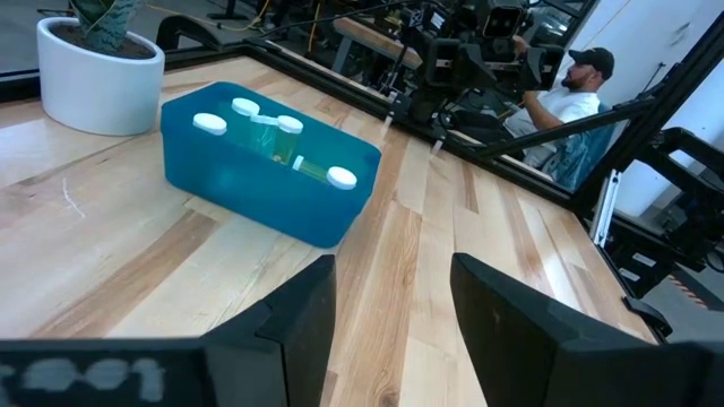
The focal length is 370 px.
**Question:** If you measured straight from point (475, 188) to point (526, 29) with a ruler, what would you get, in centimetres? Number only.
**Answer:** 25.2

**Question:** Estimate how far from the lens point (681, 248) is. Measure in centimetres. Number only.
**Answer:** 74.0

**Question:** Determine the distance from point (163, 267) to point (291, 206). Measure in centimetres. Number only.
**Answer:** 10.9

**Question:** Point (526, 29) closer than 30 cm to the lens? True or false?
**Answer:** false

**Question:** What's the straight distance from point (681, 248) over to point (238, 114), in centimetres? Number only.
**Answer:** 87.8

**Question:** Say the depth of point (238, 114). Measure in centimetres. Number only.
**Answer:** 37.0

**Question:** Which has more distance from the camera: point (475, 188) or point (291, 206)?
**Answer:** point (475, 188)

